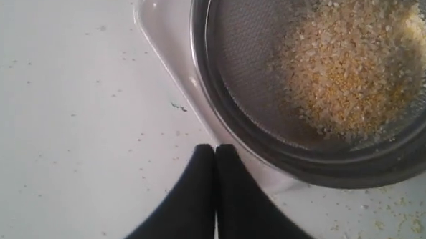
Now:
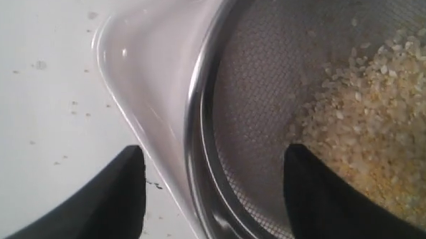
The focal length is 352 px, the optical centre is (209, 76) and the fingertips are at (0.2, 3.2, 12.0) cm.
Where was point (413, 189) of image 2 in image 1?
[361, 80]
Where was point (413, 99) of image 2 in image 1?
[352, 19]
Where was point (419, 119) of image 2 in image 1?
[357, 30]
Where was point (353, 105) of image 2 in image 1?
[311, 30]
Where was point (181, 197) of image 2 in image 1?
[201, 115]
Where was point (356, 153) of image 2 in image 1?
[317, 61]
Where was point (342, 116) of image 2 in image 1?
[303, 37]
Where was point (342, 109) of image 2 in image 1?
[304, 33]
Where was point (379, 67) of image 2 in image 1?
[327, 3]
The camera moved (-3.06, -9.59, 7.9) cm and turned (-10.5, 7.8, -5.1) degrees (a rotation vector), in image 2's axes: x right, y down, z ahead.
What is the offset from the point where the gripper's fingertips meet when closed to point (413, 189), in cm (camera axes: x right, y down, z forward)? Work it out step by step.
Same point in image 1: (361, 80)
Lens distortion: small
Without the rotation = (361, 80) rotated by (10.5, -7.8, 5.1) degrees = (310, 27)
Shift in y = 27 - 189 = -162 px
Pixels from centre = 27 - 76 = -49 px
Depth = (focal length * move down - pixels from centre * move ahead) / shift = (352 * (-9.59) - (-49) * 7.9) / (-162) = (-3375.68 - (-387.1)) / (-162) = -2988.58 / (-162) = 18.4 cm
Right of the camera = (x - centre x) * depth / focal length = (413 - 209) * 18.4 / 352 = 10.7 cm
Down from the camera = (y - centre y) * depth / focal length = (189 - 76) * 18.4 / 352 = 5.9 cm
From the fingertips = (right, down, depth) - fingertips = (10.7, 5.9, 18.4) - (0.2, 3.2, 12.0) = (10.5, 2.7, 6.4) cm
Would closing now pinch that exact spot? no
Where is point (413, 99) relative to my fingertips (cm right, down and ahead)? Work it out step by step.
Same point in image 1: (352, 19)
Lens distortion: small
Without the rotation = (352, 19) rotated by (10.5, -7.8, 5.1) degrees = (311, -35)
Shift in y = -35 - 99 = -134 px
Pixels from centre = -35 - 76 = -111 px
Depth = (focal length * move down - pixels from centre * move ahead) / shift = (352 * (-9.59) - (-111) * 7.9) / (-134) = (-3375.68 - (-876.9)) / (-134) = -2498.78 / (-134) = 18.6 cm
Right of the camera = (x - centre x) * depth / focal length = (413 - 209) * 18.6 / 352 = 10.8 cm
Down from the camera = (y - centre y) * depth / focal length = (99 - 76) * 18.6 / 352 = 1.2 cm
From the fingertips = (right, down, depth) - fingertips = (10.8, 1.2, 18.6) - (0.2, 3.2, 12.0) = (10.6, -2.0, 6.6) cm
Would closing now pinch that exact spot? no
